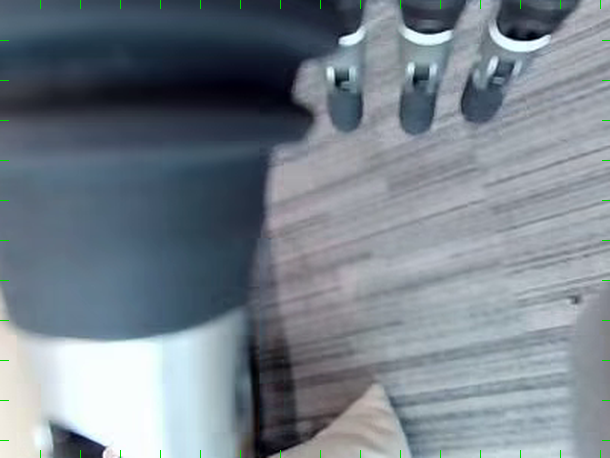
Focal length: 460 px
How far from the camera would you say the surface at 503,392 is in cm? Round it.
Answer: The surface at 503,392 sits about 50 centimeters away.
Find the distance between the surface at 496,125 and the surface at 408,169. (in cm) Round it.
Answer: Approximately 12 centimeters.
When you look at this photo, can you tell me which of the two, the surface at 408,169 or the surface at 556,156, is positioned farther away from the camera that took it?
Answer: That's the surface at 408,169.
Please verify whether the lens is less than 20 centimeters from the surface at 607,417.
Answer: yep
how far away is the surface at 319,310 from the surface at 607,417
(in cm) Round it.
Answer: 58 centimeters or so.
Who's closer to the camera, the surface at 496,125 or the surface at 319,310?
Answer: That would be the surface at 496,125.
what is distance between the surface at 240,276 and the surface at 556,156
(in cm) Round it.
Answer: They're about 55 centimeters apart.
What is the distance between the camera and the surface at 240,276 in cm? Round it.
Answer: 6 centimeters.
